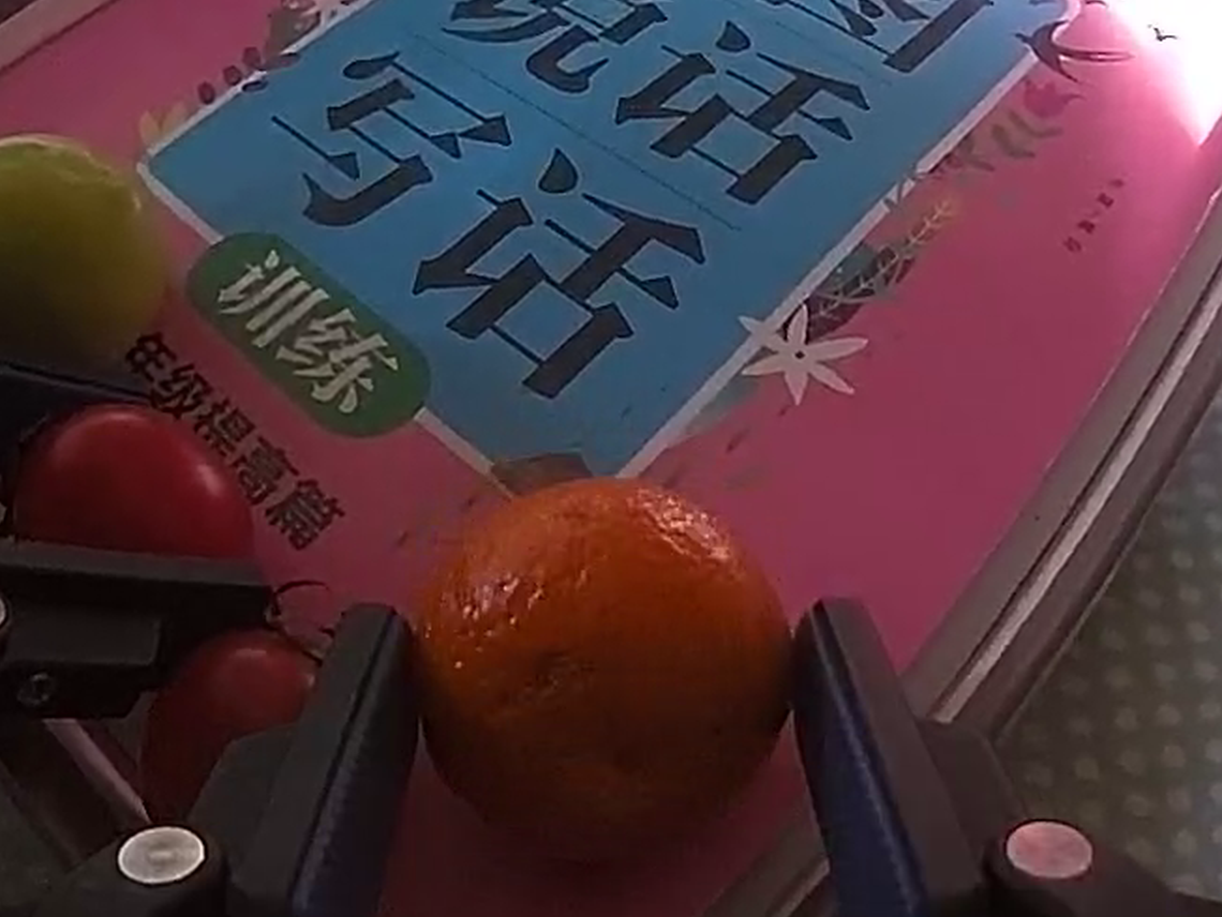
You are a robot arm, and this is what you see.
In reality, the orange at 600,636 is 4 centimeters wide.
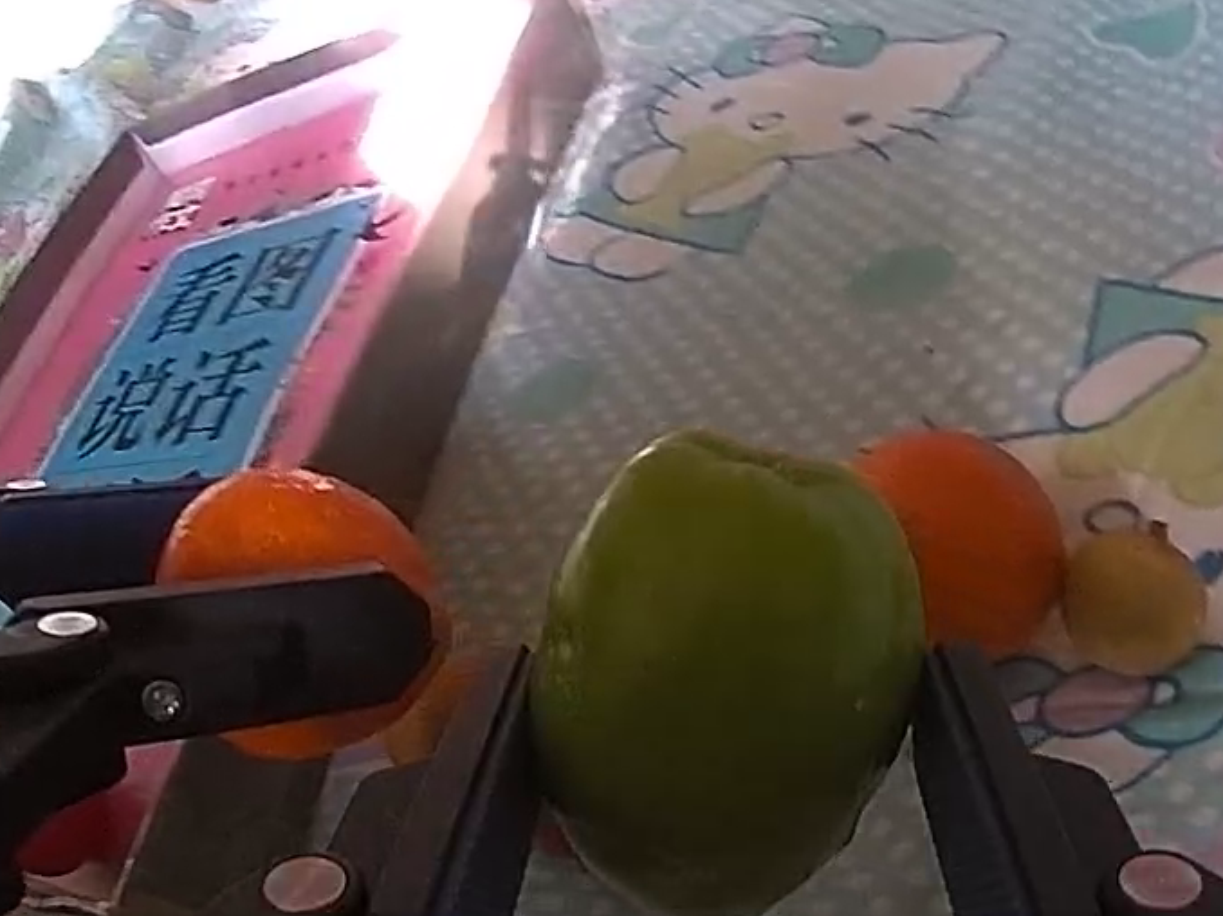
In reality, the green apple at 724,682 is 4 centimeters wide.
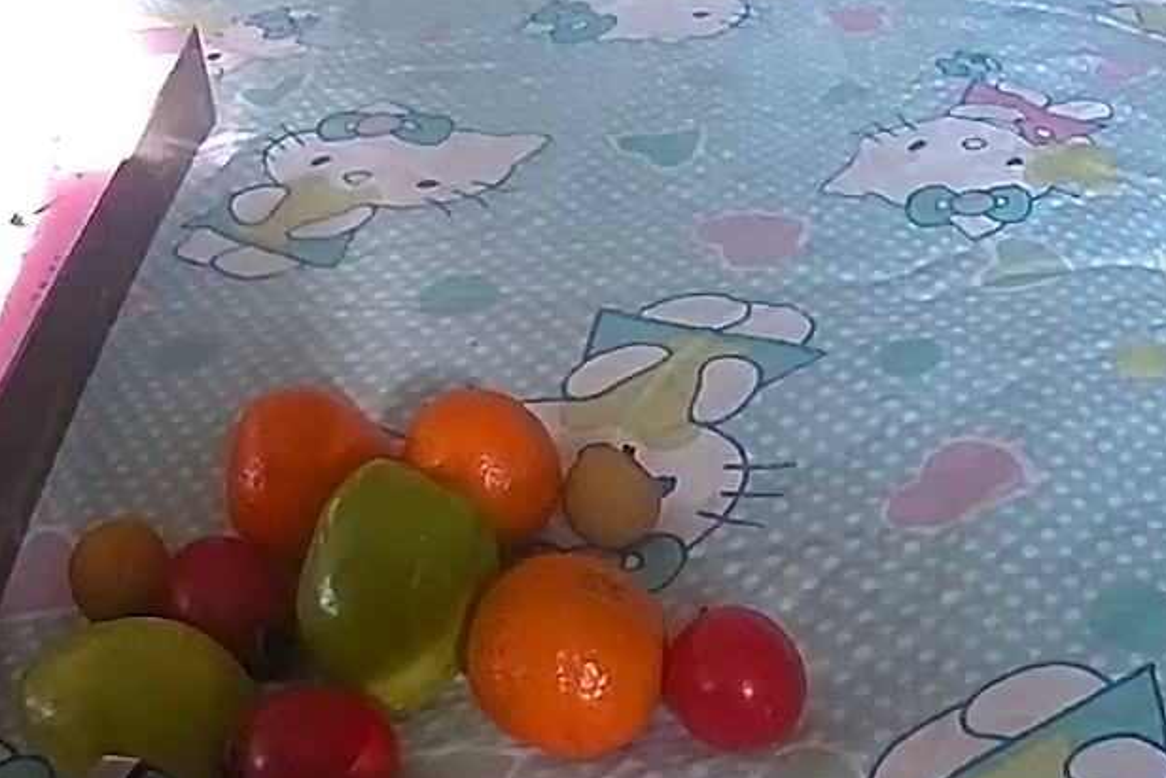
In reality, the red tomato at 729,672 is 3 centimeters wide.
